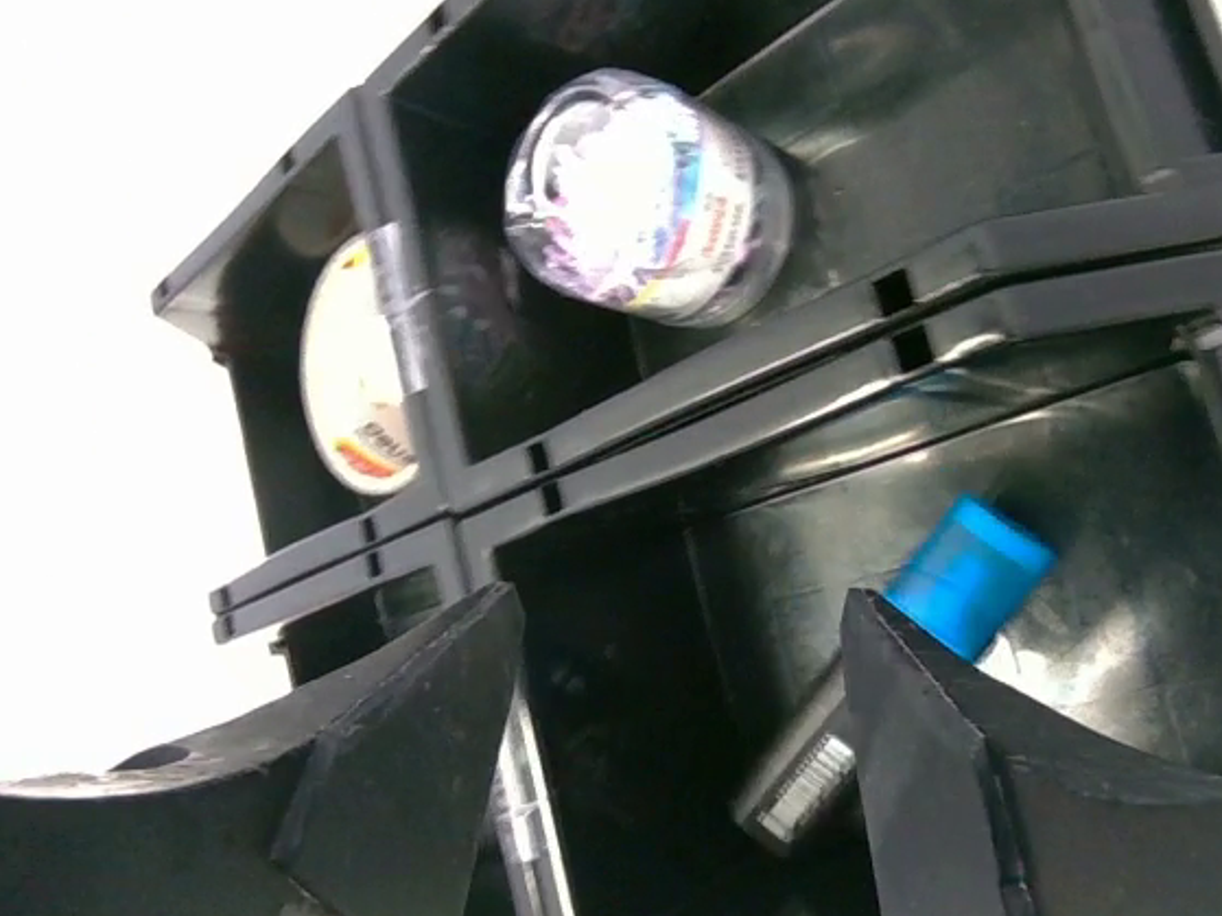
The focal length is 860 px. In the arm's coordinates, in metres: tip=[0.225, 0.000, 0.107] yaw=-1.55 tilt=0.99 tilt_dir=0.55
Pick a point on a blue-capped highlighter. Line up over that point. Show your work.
Blue-capped highlighter: at (965, 584)
Spot straight below the gripper: (908, 557)
Offset right in the picture ≈ 0.023 m
Offset up in the picture ≈ -0.002 m
Picture right, in the arm's axes = (cos(yaw), sin(yaw)) = (cos(-1.55), sin(-1.55)) = (0.021, -1.000)
Picture up, in the arm's axes = (-sin(yaw), cos(yaw)) = (1.000, 0.021)
Move = offset right * picture right + offset up * picture up = 0.023 * (0.021, -1.000) + (-0.002) * (1.000, 0.021) = (-0.002, -0.023) m
New position = tip + move = (0.225, 0.000) + (-0.002, -0.023) = (0.223, -0.023) m
Distance to move = sqrt((-0.002)^2 + (-0.023)^2) = 0.023 m
Lined up before moving (within 0.02 m)? 0.023 >= 0.02, so no
